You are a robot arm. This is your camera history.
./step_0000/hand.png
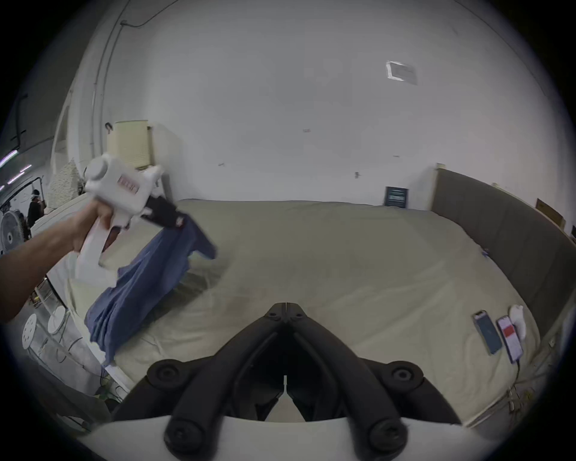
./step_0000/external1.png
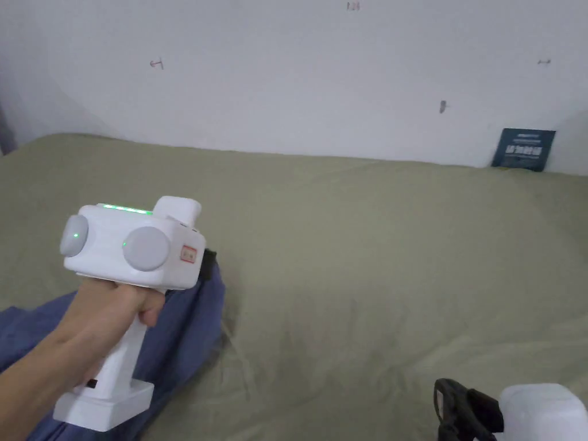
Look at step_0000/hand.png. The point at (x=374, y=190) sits 106.3 centimetres from the camera.
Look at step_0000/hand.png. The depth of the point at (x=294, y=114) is 94.2 centimetres.
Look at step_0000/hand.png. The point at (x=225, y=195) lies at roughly 128.1 centimetres from the camera.
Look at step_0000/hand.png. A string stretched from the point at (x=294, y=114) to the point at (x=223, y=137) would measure 53.5 centimetres.
